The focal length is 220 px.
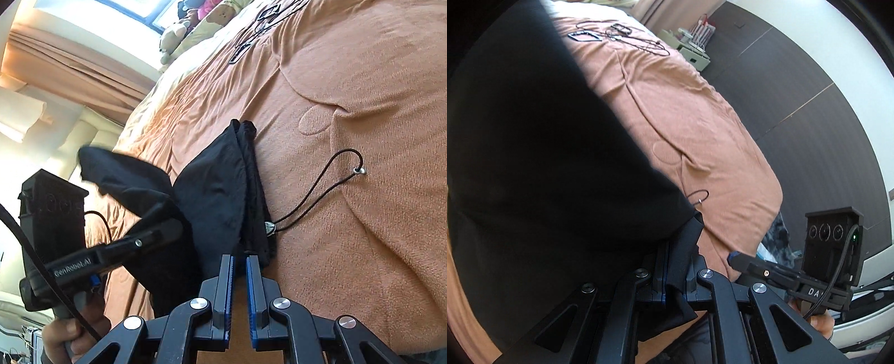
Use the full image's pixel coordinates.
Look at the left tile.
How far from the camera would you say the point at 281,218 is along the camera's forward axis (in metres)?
0.229

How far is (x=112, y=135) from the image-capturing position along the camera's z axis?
170.0 centimetres

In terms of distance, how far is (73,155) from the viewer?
1.366 m

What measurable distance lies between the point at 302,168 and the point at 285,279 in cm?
12.5

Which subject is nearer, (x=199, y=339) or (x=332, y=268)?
(x=199, y=339)

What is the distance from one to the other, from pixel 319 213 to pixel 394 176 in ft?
0.267

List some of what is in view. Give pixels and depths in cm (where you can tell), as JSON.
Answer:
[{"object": "orange bedspread", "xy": [398, 144], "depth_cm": 16.0}, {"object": "black pants", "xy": [217, 187]}]

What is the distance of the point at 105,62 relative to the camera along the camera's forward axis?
56.96 inches

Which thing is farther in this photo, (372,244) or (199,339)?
(372,244)

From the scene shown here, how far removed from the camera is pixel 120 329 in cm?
5.8

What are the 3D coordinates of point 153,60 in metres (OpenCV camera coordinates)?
(-0.578, -1.000, 1.570)

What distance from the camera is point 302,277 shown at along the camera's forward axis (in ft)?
0.585

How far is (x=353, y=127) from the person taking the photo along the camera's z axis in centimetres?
20.8

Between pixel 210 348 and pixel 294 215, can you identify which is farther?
pixel 294 215

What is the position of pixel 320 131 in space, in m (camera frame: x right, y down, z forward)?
(0.114, -0.062, 0.244)

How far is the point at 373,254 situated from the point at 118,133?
6.463ft

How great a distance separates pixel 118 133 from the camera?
1.757m
